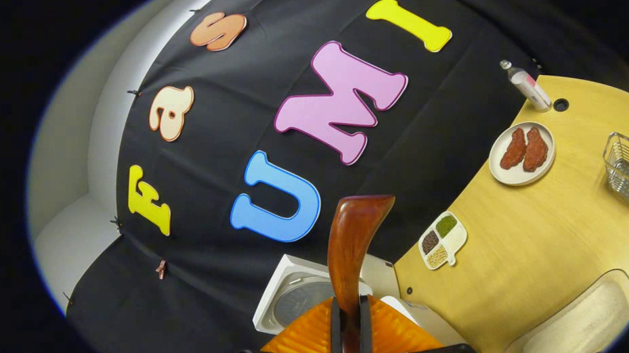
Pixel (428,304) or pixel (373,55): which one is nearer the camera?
Pixel (428,304)

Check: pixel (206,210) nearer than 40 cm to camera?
No

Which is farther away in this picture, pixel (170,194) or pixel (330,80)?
Pixel (170,194)

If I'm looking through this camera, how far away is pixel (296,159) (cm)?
69.4 cm

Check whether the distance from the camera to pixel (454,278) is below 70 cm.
Yes

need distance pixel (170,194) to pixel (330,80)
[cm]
78.6 cm

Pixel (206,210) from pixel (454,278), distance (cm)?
86.0 cm

